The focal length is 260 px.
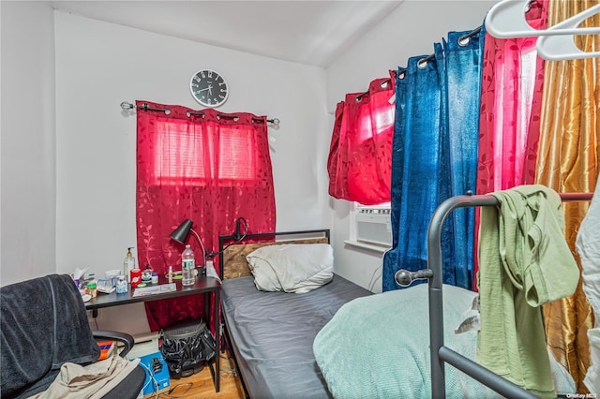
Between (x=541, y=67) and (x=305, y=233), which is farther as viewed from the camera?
(x=305, y=233)

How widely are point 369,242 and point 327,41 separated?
184cm

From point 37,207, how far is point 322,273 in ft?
6.35

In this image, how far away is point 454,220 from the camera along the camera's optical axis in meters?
1.40

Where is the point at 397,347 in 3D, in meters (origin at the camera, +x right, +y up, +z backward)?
(0.32, -0.50, -0.88)

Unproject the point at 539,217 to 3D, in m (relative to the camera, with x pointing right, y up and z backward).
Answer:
(0.52, -0.04, -0.57)

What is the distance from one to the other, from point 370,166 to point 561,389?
1556 mm

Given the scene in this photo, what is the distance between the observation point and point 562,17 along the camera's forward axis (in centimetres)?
101

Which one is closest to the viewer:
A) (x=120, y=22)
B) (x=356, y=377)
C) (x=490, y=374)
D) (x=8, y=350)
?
(x=490, y=374)

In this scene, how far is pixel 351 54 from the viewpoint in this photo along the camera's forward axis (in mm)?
2447

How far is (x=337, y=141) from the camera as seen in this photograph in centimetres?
242

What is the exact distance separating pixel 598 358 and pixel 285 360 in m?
1.03

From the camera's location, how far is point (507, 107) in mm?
1220

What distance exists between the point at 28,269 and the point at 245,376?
1.32 metres

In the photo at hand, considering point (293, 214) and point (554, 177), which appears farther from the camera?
point (293, 214)

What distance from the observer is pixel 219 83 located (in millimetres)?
2406

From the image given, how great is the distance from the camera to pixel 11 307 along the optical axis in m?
1.13

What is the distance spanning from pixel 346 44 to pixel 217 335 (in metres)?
2.65

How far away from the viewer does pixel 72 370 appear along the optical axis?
1.15 meters

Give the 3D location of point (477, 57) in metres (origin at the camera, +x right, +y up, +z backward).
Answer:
(0.91, 0.73, -1.35)

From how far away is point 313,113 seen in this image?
282 centimetres

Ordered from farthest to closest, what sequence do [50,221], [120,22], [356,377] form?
[120,22] → [50,221] → [356,377]

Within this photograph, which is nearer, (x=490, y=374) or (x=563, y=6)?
(x=490, y=374)
